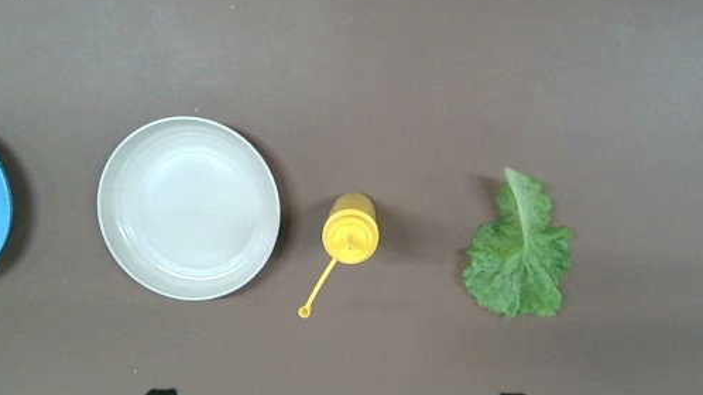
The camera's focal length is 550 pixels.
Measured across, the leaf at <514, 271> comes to 10.7cm.
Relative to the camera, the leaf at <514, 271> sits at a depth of 58.7cm.
